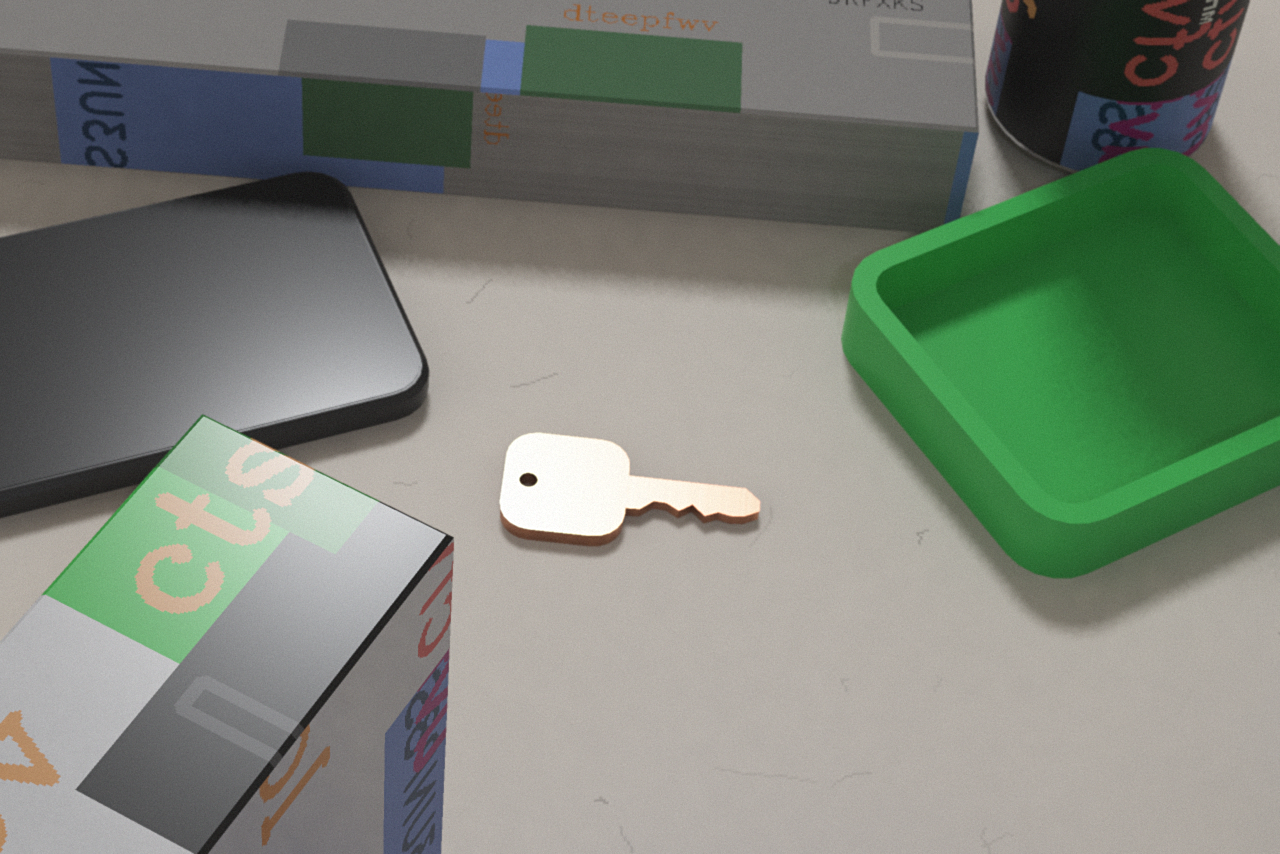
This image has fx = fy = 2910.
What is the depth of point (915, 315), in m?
0.624
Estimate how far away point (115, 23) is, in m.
0.621
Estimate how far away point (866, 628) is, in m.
0.573
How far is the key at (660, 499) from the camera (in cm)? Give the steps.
Actual size ≈ 5.2 cm
Edges: (503, 483), (758, 510)
Size in the image = √((758 - 503)² + (510 - 483)²) = 256 px
Depth = focal length · actual size / size in the image = 2910 · 5.2 / 256 = 59.1 cm
